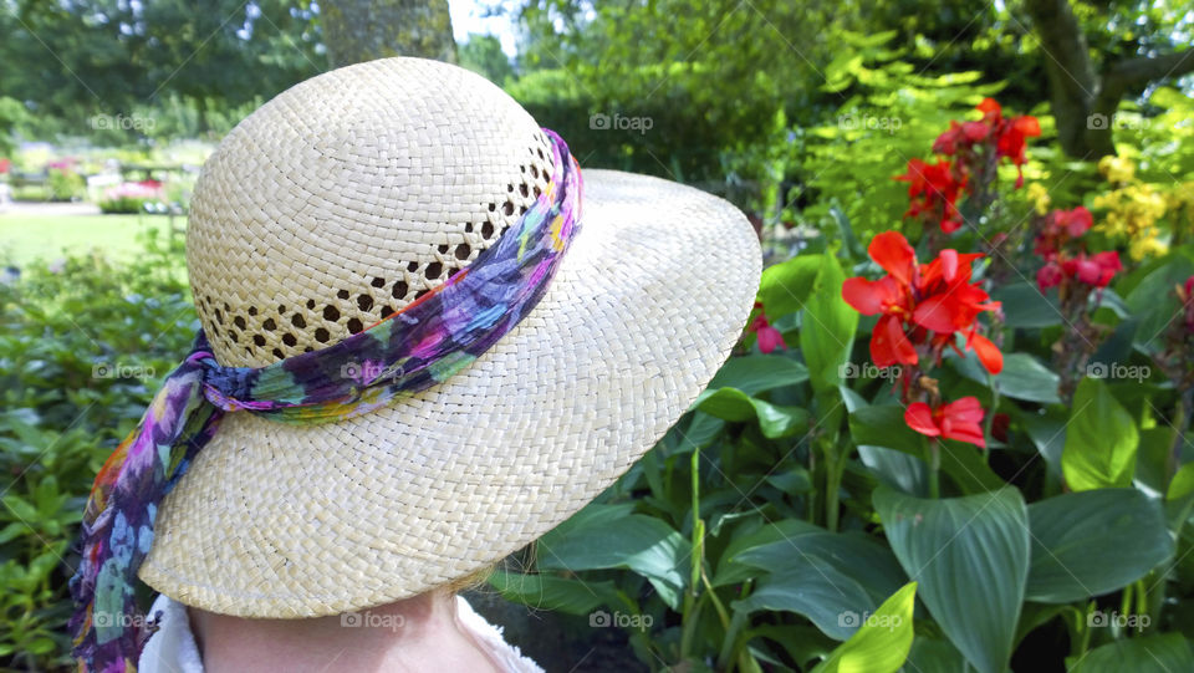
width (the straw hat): 34 cm.
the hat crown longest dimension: 20 cm.
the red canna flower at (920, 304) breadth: 14 cm.
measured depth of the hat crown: 51 cm.
